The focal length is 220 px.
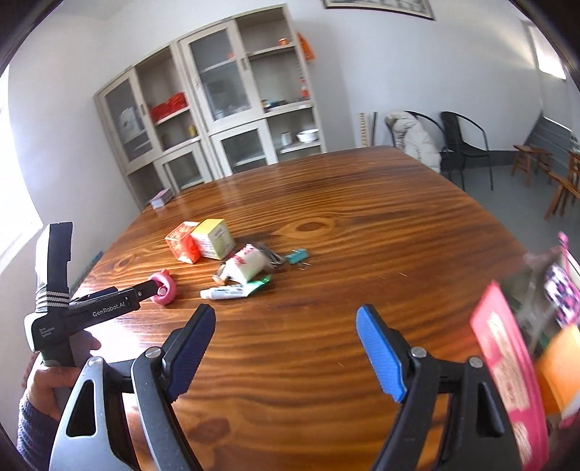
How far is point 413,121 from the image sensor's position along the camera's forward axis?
1320 millimetres

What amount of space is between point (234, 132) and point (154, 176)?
855 mm

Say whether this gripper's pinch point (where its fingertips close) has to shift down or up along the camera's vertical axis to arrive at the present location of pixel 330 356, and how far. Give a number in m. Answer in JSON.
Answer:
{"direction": "down", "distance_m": 0.063}

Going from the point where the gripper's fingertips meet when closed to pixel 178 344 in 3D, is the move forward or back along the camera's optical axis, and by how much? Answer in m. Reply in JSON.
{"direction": "back", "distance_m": 0.053}

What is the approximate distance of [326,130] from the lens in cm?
174.3

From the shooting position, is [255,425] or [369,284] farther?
[369,284]

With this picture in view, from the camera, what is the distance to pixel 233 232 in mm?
408

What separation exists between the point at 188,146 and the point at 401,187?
154.6 centimetres

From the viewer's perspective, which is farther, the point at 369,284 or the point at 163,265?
the point at 163,265

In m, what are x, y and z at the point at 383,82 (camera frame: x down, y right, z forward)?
(-1.475, 0.880, 1.440)

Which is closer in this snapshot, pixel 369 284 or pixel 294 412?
pixel 294 412

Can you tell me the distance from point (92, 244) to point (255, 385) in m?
1.63

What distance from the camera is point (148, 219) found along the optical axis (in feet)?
2.13

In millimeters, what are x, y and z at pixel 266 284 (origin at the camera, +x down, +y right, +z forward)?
(47, -23, 281)

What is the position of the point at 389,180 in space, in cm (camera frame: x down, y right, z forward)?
(-14.7, 23.0, 43.5)

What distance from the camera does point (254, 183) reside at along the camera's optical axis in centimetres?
60.9

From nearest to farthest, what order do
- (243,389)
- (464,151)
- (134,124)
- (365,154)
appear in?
(243,389) < (365,154) < (134,124) < (464,151)

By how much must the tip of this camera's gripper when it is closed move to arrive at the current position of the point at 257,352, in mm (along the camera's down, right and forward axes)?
(68, -28, 77)

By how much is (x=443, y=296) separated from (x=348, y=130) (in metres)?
1.93

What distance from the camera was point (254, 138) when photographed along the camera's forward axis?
152.0 centimetres

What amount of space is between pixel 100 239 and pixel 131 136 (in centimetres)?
87.8

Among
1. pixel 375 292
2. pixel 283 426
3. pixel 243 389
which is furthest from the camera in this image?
pixel 375 292

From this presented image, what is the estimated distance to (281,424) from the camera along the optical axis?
0.14 meters

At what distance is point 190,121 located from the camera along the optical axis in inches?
61.27

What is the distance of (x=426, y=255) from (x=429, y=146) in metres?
1.61

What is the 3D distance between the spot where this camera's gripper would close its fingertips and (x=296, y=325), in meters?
0.10

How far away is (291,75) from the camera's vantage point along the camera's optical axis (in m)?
1.42
